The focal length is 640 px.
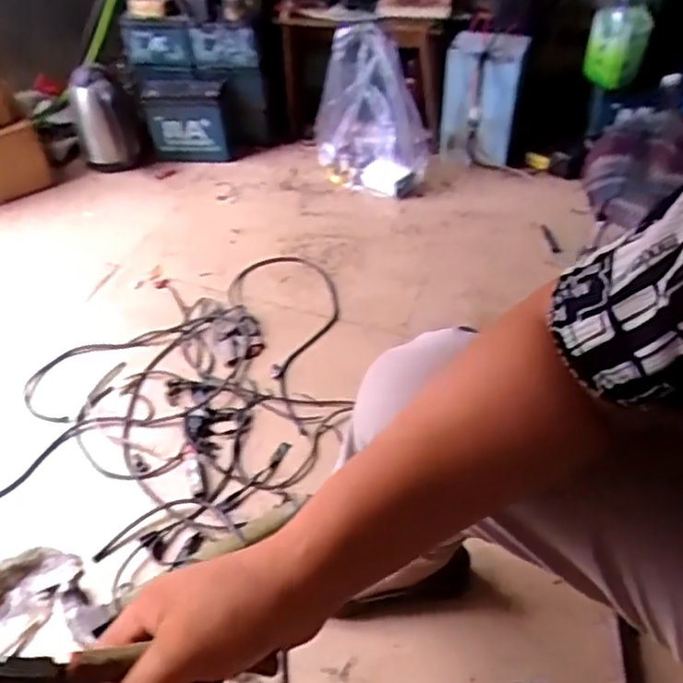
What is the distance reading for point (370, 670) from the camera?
758 mm

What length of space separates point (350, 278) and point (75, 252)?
590 millimetres

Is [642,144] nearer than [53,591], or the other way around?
[53,591]

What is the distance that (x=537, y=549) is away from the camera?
454 mm

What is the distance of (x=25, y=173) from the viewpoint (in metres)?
1.42

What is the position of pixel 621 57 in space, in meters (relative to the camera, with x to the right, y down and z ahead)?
(0.579, -0.587, 1.317)

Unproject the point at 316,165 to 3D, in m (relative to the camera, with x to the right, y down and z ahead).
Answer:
(-0.061, -0.426, 1.542)

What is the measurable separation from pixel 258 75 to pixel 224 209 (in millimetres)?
381

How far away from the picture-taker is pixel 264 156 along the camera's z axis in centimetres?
162.0

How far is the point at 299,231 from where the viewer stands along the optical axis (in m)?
1.39

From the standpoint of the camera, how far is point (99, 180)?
60.30 inches

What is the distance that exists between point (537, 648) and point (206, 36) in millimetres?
1398

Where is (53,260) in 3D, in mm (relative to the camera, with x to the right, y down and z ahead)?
(-603, -169, 1336)

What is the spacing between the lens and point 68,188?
1.51m

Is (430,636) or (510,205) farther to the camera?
(510,205)

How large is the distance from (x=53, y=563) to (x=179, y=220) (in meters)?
0.80

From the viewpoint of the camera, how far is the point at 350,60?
4.574ft

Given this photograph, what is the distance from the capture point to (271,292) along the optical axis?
4.030 ft

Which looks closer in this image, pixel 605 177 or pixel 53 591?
pixel 53 591

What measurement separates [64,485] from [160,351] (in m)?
0.28

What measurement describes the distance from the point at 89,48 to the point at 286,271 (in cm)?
96.4

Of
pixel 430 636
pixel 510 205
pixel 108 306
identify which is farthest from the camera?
pixel 510 205

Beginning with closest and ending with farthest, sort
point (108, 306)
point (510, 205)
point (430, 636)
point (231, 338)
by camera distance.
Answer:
point (430, 636) < point (231, 338) < point (108, 306) < point (510, 205)
